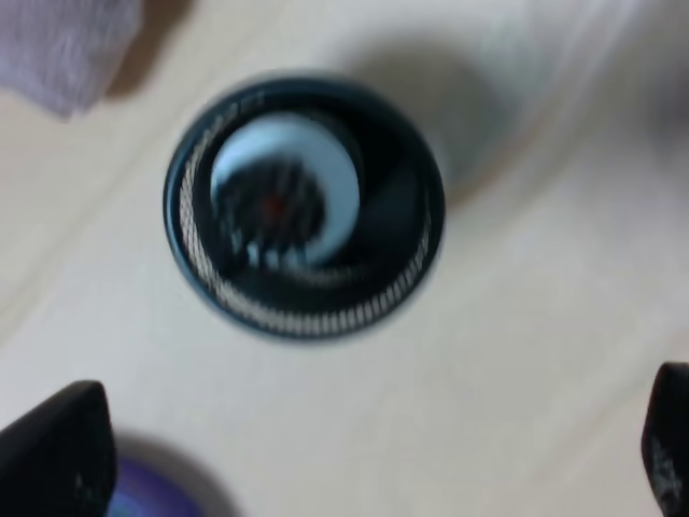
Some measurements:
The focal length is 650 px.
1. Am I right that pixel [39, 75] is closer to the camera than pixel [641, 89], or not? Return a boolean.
true
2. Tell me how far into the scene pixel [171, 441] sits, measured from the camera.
34 cm
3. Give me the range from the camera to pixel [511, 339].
32 cm
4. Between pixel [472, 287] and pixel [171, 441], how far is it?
17 cm
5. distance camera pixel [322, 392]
33 cm
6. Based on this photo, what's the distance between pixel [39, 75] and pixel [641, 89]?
24 cm
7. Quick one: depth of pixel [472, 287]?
31 cm
